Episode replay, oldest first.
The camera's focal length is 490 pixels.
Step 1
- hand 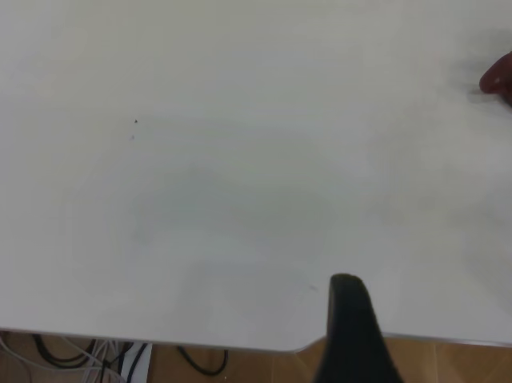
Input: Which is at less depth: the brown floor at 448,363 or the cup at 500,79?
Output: cup
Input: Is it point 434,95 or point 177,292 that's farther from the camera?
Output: point 434,95
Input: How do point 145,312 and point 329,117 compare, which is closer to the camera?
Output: point 145,312
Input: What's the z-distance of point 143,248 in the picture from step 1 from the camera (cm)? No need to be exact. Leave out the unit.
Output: 48
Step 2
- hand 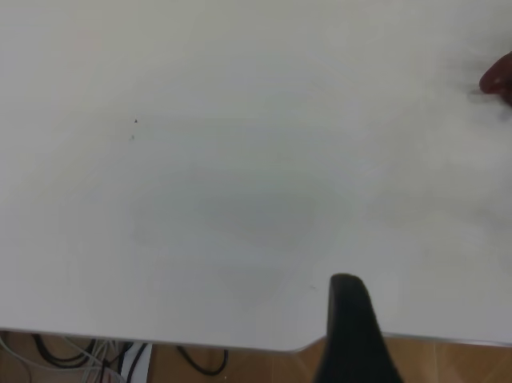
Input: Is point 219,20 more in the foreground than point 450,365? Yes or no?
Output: yes
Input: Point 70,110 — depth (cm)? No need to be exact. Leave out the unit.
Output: 55
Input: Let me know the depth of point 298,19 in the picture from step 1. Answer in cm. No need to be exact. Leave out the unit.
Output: 62
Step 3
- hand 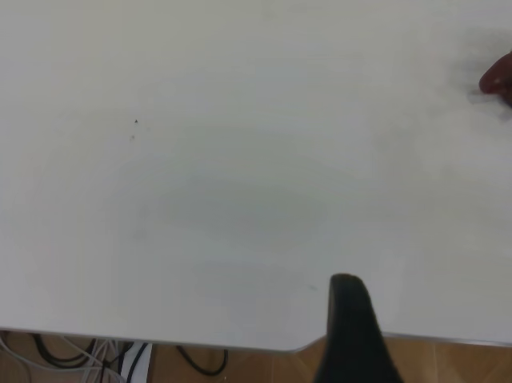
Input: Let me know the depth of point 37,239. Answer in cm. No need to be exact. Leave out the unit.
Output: 48
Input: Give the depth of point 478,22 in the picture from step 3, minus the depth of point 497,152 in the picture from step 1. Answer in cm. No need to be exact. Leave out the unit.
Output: 9
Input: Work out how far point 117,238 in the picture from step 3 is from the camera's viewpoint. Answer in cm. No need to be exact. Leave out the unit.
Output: 49
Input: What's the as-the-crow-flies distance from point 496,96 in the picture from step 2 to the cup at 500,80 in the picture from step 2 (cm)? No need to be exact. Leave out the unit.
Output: 4
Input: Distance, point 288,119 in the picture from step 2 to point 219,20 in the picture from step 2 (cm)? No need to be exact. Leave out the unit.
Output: 17
